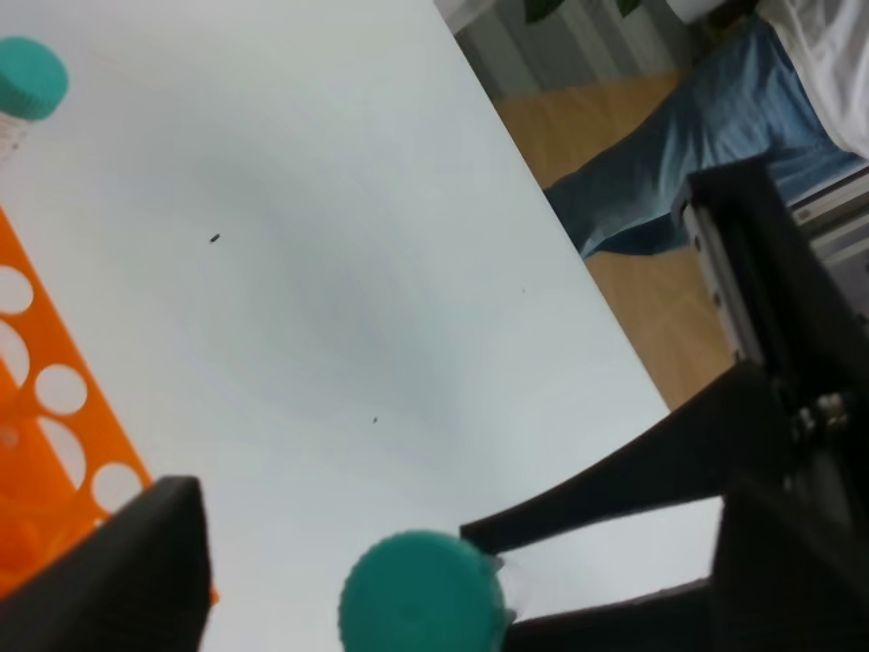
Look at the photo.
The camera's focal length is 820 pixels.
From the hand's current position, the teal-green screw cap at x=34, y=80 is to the left.
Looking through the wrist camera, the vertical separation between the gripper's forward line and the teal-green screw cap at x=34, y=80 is 52 mm up.
